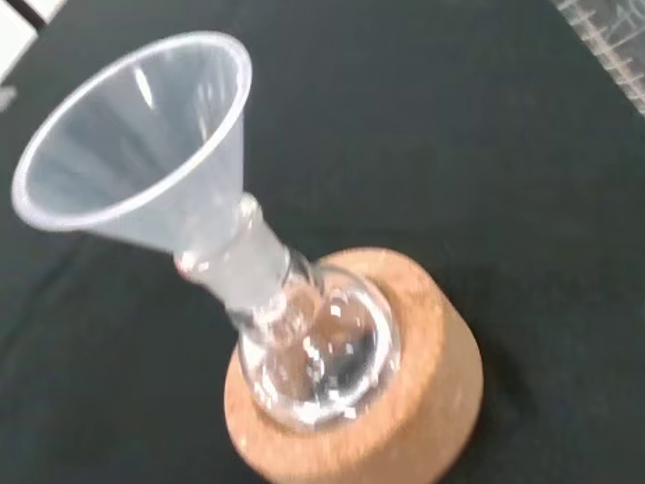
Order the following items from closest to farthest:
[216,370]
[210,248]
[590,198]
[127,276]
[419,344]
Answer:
[210,248] < [419,344] < [590,198] < [216,370] < [127,276]

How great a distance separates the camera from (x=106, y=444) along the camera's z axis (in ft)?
1.12

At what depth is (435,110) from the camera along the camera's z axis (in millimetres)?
364

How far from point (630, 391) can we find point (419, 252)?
0.10 meters

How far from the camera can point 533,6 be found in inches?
14.71

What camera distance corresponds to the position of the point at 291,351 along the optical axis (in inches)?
9.87

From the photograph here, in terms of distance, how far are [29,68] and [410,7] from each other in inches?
13.78

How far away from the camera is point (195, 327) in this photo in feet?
1.18

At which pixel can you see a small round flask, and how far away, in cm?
[313, 344], 25.1 cm

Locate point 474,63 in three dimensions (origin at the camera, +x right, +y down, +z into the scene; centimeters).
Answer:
(6.6, -7.8, 36.9)

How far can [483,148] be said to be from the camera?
13.14 inches

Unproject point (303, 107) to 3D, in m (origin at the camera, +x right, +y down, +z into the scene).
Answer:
(-0.009, -0.067, 0.420)

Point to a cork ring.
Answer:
[362, 422]

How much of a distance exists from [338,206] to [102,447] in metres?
0.14

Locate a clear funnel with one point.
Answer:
(141, 142)

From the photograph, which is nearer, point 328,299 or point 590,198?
point 328,299

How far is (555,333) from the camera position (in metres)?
0.27

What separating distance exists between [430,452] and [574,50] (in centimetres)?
18.0

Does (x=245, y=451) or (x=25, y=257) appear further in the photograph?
(x=25, y=257)

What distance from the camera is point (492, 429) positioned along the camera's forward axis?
256 mm
